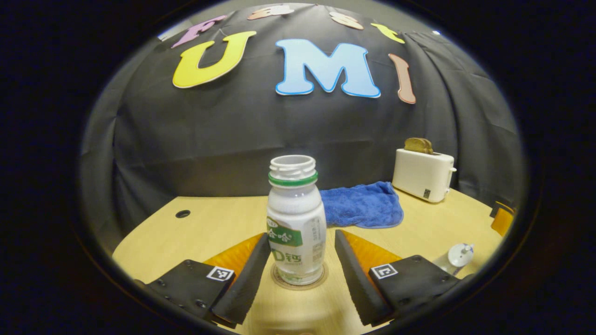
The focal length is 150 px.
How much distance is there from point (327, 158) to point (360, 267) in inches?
16.83

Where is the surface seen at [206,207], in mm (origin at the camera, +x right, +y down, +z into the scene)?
(-303, 137, 413)

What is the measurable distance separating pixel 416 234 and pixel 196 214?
60.2 centimetres

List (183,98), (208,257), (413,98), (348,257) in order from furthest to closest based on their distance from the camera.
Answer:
(413,98), (183,98), (208,257), (348,257)

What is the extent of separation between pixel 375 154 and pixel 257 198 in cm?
46.2

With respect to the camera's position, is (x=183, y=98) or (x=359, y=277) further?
(x=183, y=98)

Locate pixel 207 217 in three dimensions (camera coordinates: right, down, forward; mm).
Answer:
(-262, 153, 357)

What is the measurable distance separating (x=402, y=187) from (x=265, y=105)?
58.9 cm

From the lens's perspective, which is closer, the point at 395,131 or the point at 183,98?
the point at 183,98

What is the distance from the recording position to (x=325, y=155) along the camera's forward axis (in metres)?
0.479

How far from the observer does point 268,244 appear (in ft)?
0.443

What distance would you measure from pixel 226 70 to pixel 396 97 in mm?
664

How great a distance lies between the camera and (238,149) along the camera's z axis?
438 mm

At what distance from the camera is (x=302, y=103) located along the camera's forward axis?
0.423 meters

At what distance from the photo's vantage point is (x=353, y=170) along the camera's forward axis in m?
0.509

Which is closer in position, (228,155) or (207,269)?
(207,269)

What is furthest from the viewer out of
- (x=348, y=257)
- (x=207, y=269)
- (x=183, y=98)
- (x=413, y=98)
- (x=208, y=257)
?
(x=413, y=98)

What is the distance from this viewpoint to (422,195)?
14.46 inches

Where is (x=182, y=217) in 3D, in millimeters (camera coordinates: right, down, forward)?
(-354, 165, 334)

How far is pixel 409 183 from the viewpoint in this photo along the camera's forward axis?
0.430 metres

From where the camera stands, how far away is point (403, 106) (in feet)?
1.531

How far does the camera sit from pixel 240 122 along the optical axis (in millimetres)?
416

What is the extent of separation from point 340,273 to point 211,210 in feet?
1.336
